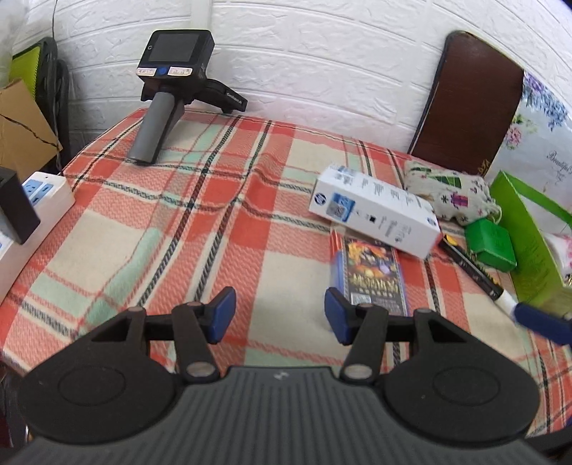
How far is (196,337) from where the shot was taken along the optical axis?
2.92 inches

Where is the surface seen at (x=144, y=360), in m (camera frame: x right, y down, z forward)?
(-0.036, 0.035, 0.059)

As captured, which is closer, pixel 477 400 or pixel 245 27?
pixel 477 400

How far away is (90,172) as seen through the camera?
0.797 feet

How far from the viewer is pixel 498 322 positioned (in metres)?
0.18

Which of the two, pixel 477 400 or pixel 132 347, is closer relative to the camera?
pixel 477 400

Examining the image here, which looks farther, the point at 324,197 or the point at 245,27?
the point at 245,27

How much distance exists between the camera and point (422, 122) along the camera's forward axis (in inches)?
14.38

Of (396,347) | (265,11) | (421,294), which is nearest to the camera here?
(396,347)

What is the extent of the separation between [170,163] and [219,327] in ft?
0.76

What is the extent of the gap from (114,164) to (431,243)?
0.33 m

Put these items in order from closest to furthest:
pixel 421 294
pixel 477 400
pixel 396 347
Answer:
pixel 477 400, pixel 396 347, pixel 421 294

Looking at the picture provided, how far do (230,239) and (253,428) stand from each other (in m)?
0.17

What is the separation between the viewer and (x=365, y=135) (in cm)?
41.0

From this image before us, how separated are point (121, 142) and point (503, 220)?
1.697 feet

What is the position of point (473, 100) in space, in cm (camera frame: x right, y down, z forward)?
(31.5, -20.8, 30.8)

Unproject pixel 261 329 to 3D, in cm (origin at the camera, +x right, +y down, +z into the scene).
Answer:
(-1.2, 6.5, 16.5)

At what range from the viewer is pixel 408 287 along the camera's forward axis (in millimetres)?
206

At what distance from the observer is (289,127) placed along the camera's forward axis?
38.0 centimetres

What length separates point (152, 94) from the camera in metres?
0.30

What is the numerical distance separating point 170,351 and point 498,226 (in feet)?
1.20

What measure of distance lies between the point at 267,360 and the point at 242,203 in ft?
0.44

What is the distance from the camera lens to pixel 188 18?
294mm
